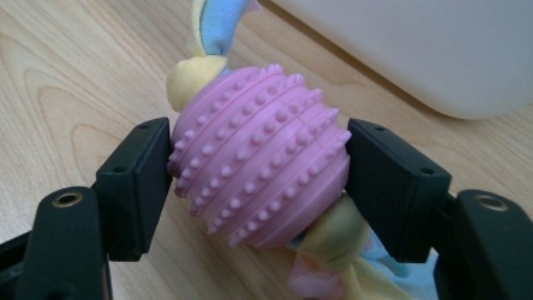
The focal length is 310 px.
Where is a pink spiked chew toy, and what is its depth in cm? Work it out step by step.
Position in the image: (259, 163)
Edge pixels: (201, 92), (316, 217)
Size in the image = √((316 − 201)² + (217 − 92)²) = 170 px
Physical size ≈ 4.6 cm
Depth = focal length × physical size ÷ size in the image = 310 × 4.6 ÷ 170 = 8.4 cm
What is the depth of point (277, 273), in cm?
12.0
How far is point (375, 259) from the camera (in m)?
0.098
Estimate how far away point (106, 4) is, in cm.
18.4
